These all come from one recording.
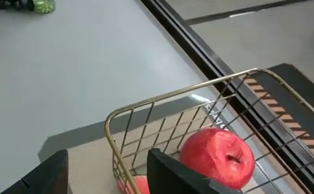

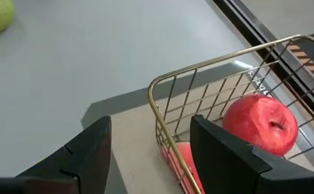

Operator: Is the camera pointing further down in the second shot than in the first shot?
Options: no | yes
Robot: yes
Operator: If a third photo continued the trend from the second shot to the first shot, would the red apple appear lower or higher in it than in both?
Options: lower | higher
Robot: lower
